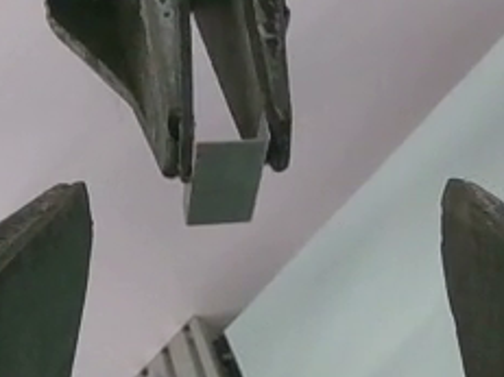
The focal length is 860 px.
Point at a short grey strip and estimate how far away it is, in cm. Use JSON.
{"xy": [228, 186], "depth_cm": 15.4}
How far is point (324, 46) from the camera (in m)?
0.77
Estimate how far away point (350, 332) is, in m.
0.64
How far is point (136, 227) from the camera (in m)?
0.77
